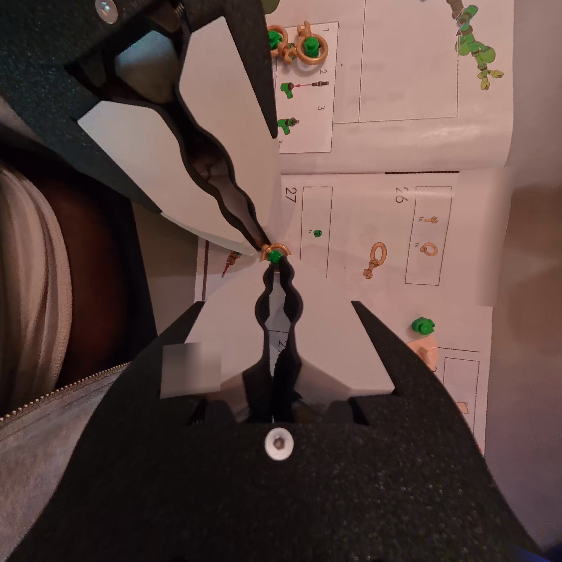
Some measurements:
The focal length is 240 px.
- the point at (142, 162) distance to camera: 0.098 m
- the point at (474, 320) depth: 0.131 m
- distance camera to the point at (238, 324): 0.084 m
- depth of the point at (504, 389): 0.129 m
